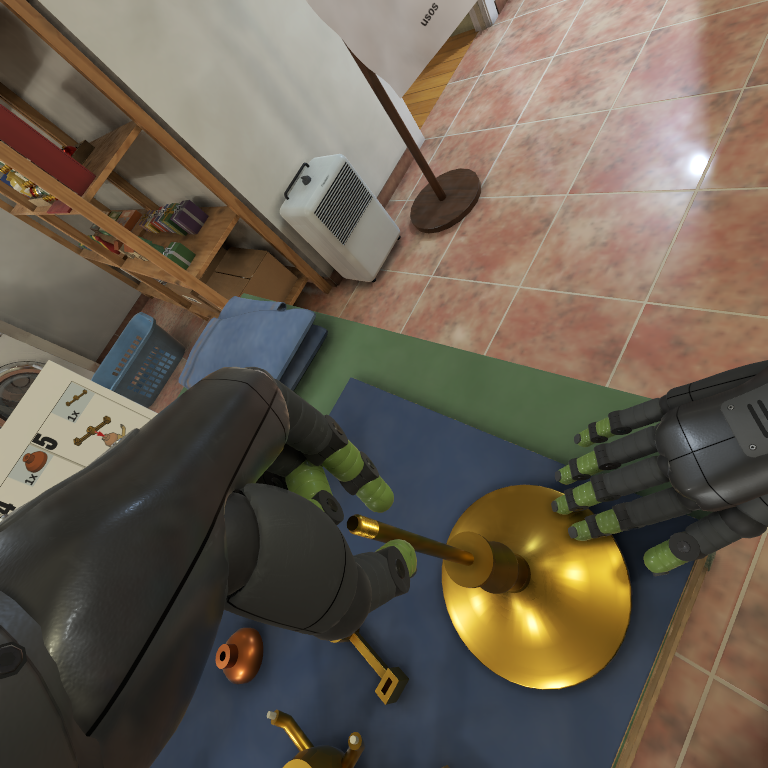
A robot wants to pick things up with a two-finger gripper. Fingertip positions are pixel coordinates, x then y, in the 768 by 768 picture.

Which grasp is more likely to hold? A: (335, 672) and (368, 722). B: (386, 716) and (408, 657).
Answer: B

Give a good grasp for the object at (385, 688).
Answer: [[381, 668], [410, 702]]

